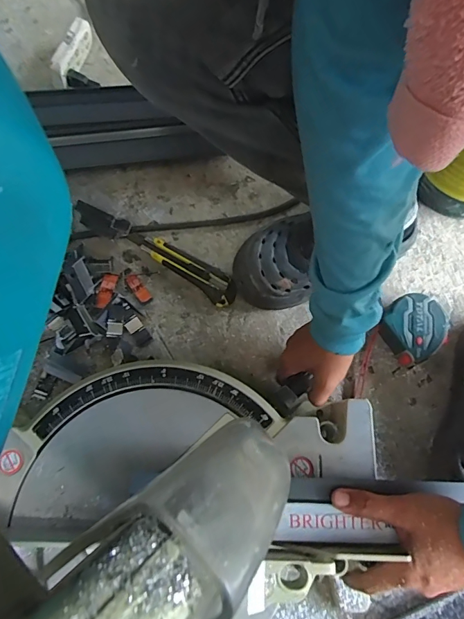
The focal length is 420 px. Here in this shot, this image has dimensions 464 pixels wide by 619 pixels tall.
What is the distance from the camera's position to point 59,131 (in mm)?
624

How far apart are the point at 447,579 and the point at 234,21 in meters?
0.444

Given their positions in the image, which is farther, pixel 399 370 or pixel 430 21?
pixel 399 370

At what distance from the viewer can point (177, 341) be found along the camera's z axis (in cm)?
55.9

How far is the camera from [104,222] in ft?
1.870

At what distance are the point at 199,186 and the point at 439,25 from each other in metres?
0.523

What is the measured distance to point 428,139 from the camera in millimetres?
157

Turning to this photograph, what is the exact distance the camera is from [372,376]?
0.556 metres

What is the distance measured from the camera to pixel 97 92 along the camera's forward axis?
0.644 m

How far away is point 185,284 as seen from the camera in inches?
23.00

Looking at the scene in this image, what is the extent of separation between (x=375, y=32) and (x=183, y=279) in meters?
0.400

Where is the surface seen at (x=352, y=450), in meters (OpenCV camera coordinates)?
(0.128, 0.150, 0.445)

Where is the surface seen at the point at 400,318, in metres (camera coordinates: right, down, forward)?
(0.219, 0.011, 0.543)

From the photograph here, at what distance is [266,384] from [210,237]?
0.742 ft

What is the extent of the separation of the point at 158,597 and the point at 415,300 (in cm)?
53.3

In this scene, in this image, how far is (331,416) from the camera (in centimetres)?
49.6

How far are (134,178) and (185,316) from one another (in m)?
0.242

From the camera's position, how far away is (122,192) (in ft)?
2.083

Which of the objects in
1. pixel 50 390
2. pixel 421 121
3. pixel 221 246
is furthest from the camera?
pixel 221 246

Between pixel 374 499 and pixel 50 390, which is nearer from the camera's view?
pixel 374 499

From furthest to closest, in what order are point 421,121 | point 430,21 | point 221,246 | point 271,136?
point 221,246 > point 271,136 > point 421,121 > point 430,21

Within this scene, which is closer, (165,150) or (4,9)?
(165,150)

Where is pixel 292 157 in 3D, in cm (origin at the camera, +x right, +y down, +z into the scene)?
(5.5, -13.9, 38.3)
